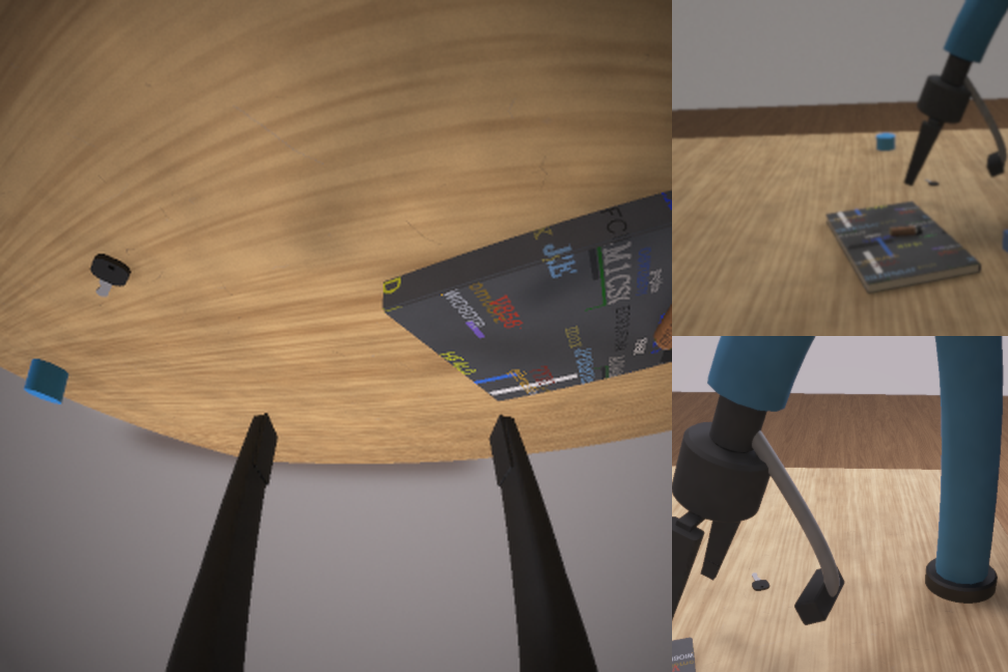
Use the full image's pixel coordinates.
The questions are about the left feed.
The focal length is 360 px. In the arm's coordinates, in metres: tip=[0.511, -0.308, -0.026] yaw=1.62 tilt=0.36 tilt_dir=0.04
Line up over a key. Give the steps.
Key: at (109, 274)
Where the gripper would land: (384, 309)
Offset right in the image ≈ -0.134 m
Offset up in the image ≈ 0.020 m
Image right, in the arm's axes = (cos(yaw), sin(yaw)) = (cos(1.62), sin(1.62)) = (-0.049, 0.999)
Image up, in the arm's axes = (-sin(yaw), cos(yaw)) = (-0.999, -0.049)
Move = offset right × image right + offset up × image up = -0.134 × (-0.049, 0.999) + 0.020 × (-0.999, -0.049) = (-0.013, -0.135) m
Target = tip + move = (0.511, -0.308) + (-0.013, -0.135) = (0.498, -0.443) m
Length of the move = √((-0.013)² + (-0.135)²) = 0.136 m
Lined up to begin with (within 0.02 m)? 0.136 ≥ 0.02, so no
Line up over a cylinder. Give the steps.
Cylinder: at (46, 380)
Where the gripper would land: (384, 309)
Offset right in the image ≈ -0.356 m
Offset up in the image ≈ -0.125 m
Image right, in the arm's axes = (cos(yaw), sin(yaw)) = (cos(1.62), sin(1.62)) = (-0.049, 0.999)
Image up, in the arm's axes = (-sin(yaw), cos(yaw)) = (-0.999, -0.049)
Move = offset right × image right + offset up × image up = -0.356 × (-0.049, 0.999) + (-0.125) × (-0.999, -0.049) = (0.142, -0.350) m
Target = tip + move = (0.511, -0.308) + (0.142, -0.350) = (0.653, -0.658) m
Length of the move = √(0.142² + (-0.350)²) = 0.378 m
Lined up to begin with (within 0.02 m)? 0.378 ≥ 0.02, so no
